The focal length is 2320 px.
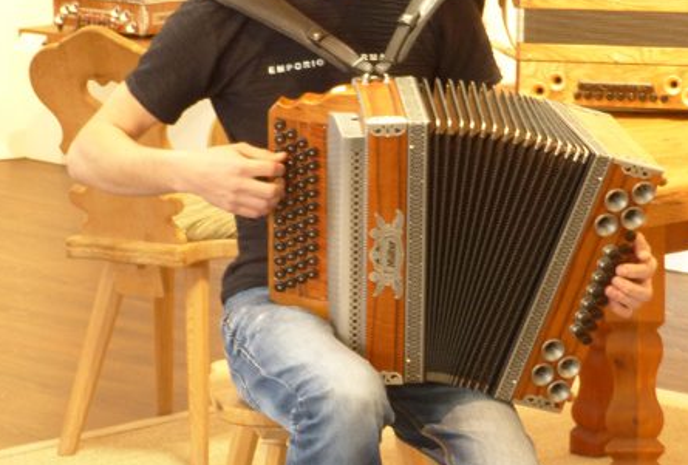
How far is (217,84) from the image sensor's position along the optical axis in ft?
10.1

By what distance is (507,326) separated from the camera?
112 inches

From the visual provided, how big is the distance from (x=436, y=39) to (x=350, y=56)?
0.17 meters

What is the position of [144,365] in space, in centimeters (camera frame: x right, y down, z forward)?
(-42, 28, 488)

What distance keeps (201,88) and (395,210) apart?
435 millimetres

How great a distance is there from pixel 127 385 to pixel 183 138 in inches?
97.3

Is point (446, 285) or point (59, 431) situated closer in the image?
point (446, 285)

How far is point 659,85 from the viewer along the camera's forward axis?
379cm

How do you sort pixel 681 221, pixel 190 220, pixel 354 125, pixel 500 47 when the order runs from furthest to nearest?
pixel 500 47 → pixel 190 220 → pixel 681 221 → pixel 354 125

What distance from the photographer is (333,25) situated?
3.08 m

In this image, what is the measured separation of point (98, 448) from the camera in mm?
4255

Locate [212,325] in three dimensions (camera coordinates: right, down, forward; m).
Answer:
(-0.30, 0.21, 5.37)

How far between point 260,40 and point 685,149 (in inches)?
31.7

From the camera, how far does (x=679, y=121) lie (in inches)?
149

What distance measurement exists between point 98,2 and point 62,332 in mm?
1856

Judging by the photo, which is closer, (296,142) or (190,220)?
(296,142)

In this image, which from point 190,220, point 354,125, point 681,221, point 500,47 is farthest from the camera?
point 500,47

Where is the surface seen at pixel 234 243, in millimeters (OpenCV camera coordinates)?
(-193, 19, 4096)

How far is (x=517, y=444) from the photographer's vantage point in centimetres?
285

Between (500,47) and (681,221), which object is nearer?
(681,221)

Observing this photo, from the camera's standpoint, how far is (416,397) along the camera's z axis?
292cm

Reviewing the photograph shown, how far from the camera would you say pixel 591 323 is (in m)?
2.85

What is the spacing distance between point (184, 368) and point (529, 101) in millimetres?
2087
